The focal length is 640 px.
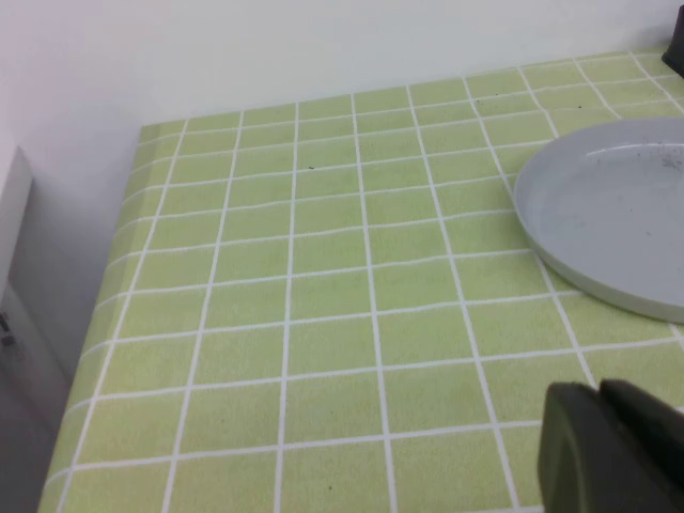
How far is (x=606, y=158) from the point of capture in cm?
45.2

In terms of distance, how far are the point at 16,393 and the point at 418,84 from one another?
19.79 inches

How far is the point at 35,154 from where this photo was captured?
0.592 meters

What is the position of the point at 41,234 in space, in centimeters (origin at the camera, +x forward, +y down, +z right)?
(65.1, -3.1, -29.7)

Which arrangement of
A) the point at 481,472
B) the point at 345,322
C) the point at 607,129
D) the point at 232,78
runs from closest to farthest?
the point at 481,472 → the point at 345,322 → the point at 607,129 → the point at 232,78

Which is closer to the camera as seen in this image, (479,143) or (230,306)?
(230,306)

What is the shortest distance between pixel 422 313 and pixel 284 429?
100mm

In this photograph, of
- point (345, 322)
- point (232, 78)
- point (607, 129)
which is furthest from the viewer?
point (232, 78)

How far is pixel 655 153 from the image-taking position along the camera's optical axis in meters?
0.450

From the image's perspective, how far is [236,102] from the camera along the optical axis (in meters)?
0.577

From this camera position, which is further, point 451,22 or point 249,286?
point 451,22

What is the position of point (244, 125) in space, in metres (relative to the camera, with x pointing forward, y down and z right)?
(0.561, -0.121, -0.081)

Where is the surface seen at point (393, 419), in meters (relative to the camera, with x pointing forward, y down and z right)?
(0.304, 0.073, 0.026)

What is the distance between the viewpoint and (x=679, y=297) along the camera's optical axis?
1.125 feet

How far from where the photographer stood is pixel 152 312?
0.382 m

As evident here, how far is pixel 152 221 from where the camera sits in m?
0.459

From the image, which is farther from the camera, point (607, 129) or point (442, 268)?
point (607, 129)

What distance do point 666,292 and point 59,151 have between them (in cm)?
50.7

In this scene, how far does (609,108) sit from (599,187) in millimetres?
115

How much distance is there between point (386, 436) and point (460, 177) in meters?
0.220

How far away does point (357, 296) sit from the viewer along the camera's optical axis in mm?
371

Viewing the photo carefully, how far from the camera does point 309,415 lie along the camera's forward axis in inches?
12.26

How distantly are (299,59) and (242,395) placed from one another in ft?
1.105
